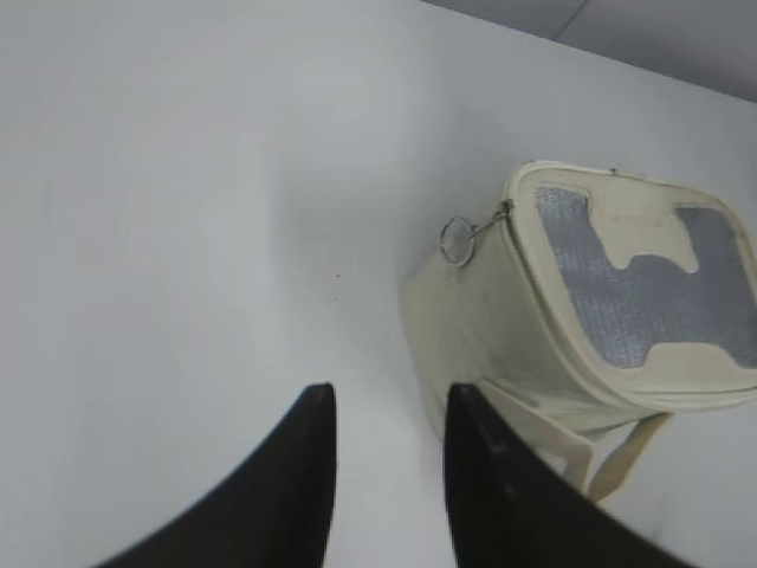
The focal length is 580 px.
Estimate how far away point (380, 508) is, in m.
0.345
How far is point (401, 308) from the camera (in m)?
0.412
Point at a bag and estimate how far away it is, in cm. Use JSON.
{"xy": [593, 304], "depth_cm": 30.6}
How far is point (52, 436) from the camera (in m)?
0.291
